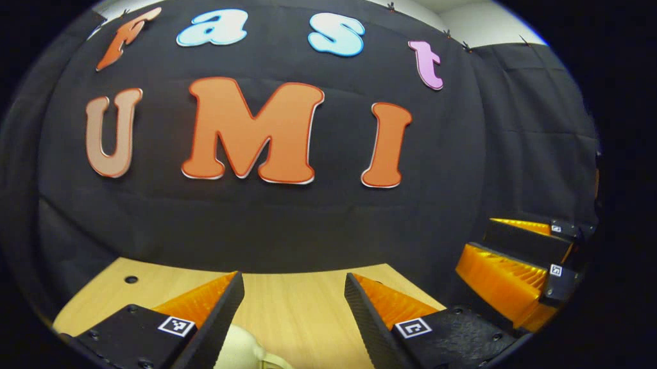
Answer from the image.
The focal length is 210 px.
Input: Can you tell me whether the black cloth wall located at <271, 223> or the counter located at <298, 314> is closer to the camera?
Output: the counter
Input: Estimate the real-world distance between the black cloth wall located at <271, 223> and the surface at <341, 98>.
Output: about 50.5 centimetres
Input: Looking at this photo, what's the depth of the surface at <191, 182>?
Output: about 50.3 centimetres
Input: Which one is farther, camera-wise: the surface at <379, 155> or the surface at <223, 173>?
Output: the surface at <379, 155>
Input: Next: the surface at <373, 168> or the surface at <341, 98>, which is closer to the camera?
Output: the surface at <341, 98>
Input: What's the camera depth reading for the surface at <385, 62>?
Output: about 62.6 centimetres
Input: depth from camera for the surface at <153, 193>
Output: about 46.1 centimetres
